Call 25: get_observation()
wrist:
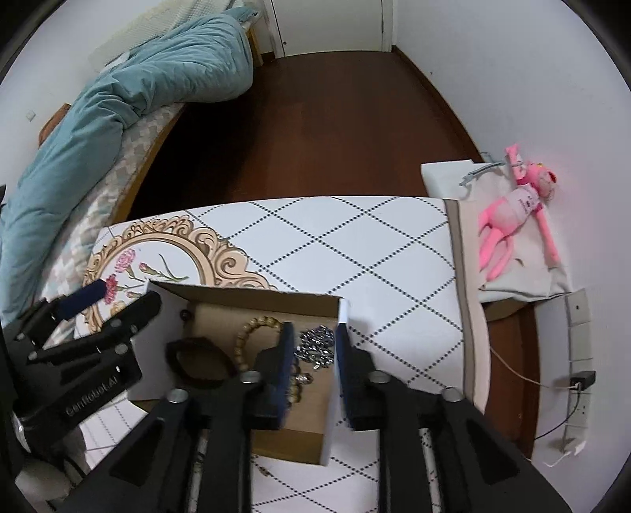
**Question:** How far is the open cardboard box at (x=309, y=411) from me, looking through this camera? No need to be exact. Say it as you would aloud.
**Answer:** nineteen centimetres

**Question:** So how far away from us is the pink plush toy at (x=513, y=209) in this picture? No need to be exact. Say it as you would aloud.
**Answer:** forty-three centimetres

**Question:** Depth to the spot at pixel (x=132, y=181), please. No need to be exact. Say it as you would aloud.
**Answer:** forty-four centimetres

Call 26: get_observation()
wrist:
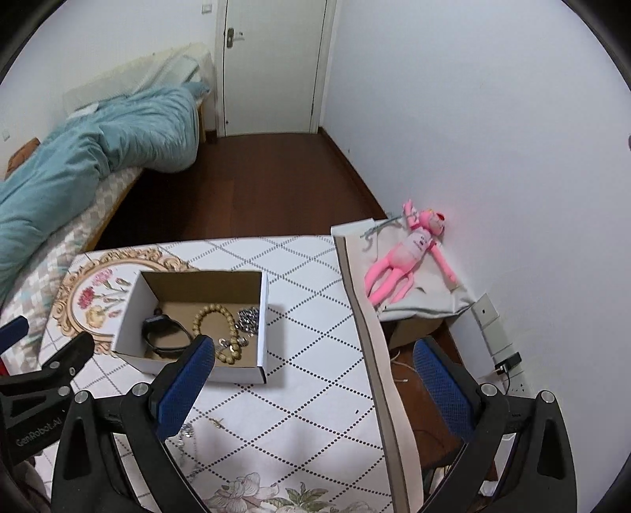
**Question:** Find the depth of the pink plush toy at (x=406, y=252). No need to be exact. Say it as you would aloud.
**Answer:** seventy-two centimetres

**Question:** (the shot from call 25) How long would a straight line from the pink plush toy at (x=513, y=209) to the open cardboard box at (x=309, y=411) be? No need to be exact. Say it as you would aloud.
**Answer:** sixty centimetres

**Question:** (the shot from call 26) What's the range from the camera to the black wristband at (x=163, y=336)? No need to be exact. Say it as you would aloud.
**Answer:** twenty-eight centimetres

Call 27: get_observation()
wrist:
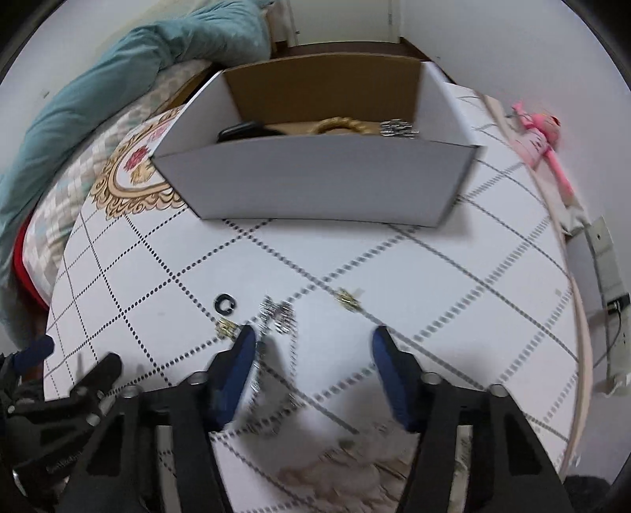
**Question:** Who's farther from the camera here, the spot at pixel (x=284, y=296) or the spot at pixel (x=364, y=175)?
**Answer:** the spot at pixel (x=284, y=296)

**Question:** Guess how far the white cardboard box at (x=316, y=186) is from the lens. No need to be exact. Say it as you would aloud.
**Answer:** thirteen centimetres

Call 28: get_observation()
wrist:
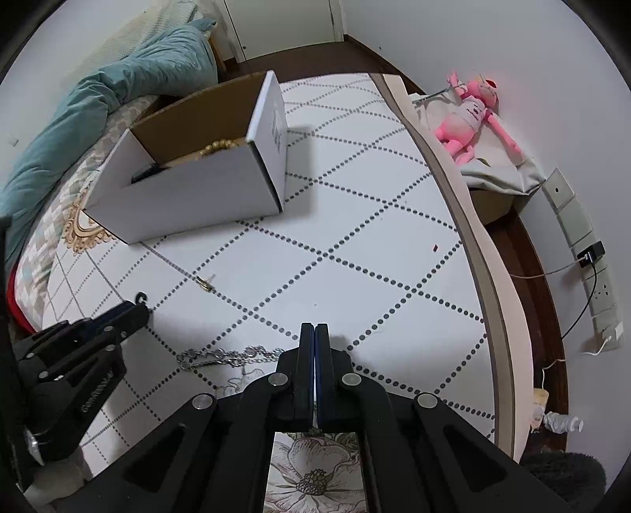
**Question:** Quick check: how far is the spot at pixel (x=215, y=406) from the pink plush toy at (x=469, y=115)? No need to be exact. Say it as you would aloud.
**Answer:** seventy-three centimetres

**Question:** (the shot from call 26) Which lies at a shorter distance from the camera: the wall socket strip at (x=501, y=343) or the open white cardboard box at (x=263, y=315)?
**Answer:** the open white cardboard box

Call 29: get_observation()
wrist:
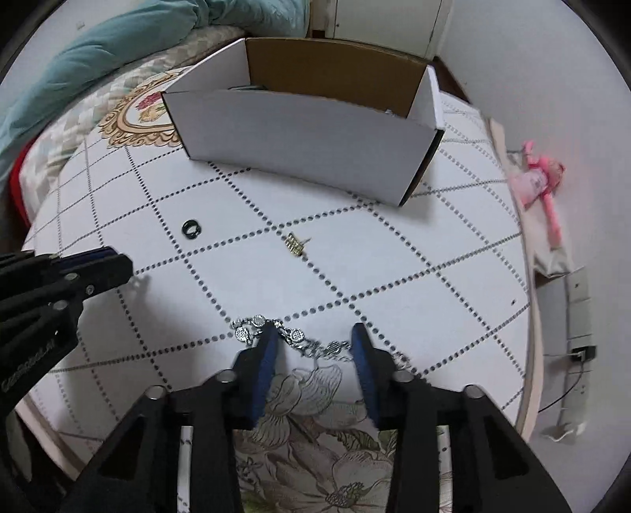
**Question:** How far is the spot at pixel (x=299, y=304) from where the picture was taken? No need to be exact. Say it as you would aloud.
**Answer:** thirteen centimetres

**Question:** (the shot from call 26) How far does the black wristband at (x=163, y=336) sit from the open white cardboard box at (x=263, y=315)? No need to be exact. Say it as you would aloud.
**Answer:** sixteen centimetres

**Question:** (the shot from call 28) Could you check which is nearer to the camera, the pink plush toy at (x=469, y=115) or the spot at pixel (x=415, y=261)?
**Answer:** the spot at pixel (x=415, y=261)

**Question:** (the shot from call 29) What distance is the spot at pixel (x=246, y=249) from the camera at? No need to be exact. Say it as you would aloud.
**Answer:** fifteen centimetres

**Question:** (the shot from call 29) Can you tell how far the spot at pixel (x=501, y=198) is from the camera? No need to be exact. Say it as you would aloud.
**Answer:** seventeen centimetres

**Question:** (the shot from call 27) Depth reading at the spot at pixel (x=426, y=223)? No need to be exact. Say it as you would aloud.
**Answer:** fourteen centimetres

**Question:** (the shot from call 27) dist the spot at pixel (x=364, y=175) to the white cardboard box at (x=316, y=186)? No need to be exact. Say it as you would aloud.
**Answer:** three centimetres

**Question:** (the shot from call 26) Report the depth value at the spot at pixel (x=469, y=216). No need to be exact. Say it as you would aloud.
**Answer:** sixty centimetres

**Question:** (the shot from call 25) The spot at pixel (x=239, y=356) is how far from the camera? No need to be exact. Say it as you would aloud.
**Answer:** twenty-one centimetres

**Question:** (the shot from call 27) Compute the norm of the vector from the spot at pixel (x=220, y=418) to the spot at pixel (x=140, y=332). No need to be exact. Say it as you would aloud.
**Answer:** thirteen centimetres

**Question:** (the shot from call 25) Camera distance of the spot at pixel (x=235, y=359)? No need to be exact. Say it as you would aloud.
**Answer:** twenty-one centimetres

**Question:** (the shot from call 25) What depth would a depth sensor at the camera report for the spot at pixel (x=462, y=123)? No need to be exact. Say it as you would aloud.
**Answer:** seventy-eight centimetres

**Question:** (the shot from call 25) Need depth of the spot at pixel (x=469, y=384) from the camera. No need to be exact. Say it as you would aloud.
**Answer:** nineteen centimetres

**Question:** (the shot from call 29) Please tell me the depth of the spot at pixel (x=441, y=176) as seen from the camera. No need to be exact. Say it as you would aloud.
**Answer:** eighteen centimetres

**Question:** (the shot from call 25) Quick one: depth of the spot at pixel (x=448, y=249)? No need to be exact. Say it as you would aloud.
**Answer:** twenty-four centimetres

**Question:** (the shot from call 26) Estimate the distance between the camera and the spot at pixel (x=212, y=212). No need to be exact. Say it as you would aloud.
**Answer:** one hundred thirteen centimetres

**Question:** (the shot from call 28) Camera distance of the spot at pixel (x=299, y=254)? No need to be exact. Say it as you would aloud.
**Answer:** seventeen centimetres

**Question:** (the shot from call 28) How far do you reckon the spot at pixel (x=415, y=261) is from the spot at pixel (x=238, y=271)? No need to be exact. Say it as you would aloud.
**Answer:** twelve centimetres

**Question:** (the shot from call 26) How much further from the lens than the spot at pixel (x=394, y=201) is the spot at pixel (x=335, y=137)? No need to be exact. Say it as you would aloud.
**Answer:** sixty-five centimetres

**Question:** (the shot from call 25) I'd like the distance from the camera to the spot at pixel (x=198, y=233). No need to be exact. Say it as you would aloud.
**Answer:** twenty-eight centimetres

